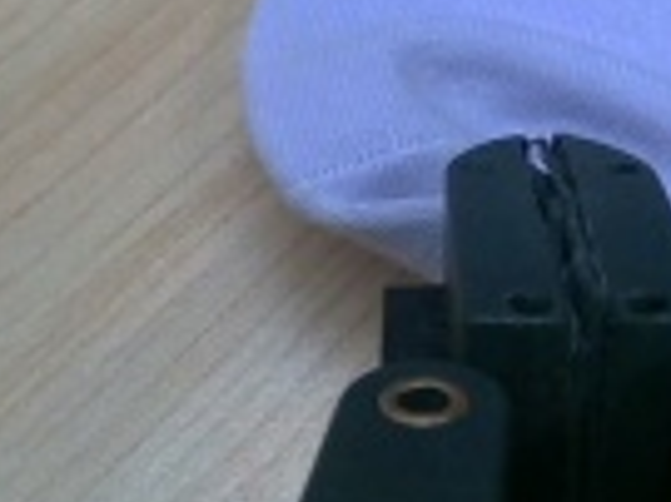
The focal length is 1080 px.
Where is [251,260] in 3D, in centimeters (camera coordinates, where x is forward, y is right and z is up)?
(12.9, -1.0, -0.1)

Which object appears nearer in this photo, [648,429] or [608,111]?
[648,429]

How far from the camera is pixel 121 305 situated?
12.7cm

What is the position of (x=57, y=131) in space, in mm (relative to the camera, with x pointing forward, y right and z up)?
(137, -34, 15)

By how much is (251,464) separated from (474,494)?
2.32 inches

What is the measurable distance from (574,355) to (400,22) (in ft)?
0.19

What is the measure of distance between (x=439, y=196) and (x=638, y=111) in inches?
1.09

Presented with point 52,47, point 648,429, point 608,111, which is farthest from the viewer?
point 52,47

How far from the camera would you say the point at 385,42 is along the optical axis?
122mm

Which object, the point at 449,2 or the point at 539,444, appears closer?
the point at 539,444

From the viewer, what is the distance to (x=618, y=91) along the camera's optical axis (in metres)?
0.12

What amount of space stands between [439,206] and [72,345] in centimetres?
4.8

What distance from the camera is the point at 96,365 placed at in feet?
0.41

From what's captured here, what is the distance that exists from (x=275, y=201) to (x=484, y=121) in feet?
0.09

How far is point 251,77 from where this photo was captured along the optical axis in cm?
13.0

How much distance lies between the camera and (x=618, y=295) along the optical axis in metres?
0.08

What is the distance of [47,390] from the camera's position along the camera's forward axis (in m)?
0.12

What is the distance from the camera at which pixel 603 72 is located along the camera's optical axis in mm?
119

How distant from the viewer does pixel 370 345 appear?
12.3 cm

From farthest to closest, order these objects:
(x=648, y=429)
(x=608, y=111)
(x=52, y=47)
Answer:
(x=52, y=47) > (x=608, y=111) > (x=648, y=429)

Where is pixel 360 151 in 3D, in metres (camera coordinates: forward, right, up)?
(0.111, 0.003, 0.010)
